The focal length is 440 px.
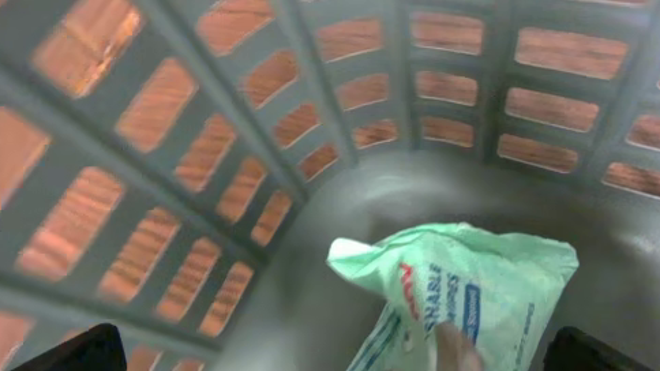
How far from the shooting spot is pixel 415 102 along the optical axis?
157 mm

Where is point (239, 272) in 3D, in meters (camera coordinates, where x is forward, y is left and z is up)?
(0.157, 0.032, -0.031)

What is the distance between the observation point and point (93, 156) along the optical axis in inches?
3.89

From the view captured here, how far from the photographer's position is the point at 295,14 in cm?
12.6

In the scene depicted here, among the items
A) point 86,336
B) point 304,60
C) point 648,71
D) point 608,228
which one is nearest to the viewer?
point 86,336

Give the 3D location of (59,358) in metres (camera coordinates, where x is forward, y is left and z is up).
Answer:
(0.077, 0.048, -0.031)

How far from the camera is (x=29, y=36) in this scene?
8.2 cm

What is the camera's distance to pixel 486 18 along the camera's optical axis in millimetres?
119

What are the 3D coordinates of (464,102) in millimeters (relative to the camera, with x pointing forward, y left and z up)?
(149, -45, 28)

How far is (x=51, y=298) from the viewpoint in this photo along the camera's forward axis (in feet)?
0.327

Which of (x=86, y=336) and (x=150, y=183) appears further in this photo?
(x=150, y=183)

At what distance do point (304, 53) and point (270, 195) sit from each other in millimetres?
51

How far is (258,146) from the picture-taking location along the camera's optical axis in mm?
145

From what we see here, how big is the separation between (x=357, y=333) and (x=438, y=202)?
60 millimetres

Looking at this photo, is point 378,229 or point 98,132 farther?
point 378,229

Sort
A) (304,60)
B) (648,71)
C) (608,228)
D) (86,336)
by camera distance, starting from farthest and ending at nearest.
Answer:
(608,228), (304,60), (648,71), (86,336)

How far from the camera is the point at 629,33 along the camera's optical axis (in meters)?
0.105

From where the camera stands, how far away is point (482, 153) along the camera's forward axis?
0.166 m

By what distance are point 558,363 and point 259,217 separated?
10.2 centimetres

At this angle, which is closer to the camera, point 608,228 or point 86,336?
point 86,336

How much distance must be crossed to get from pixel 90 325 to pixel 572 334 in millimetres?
112

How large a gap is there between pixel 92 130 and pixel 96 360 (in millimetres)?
48

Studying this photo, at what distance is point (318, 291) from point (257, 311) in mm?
25
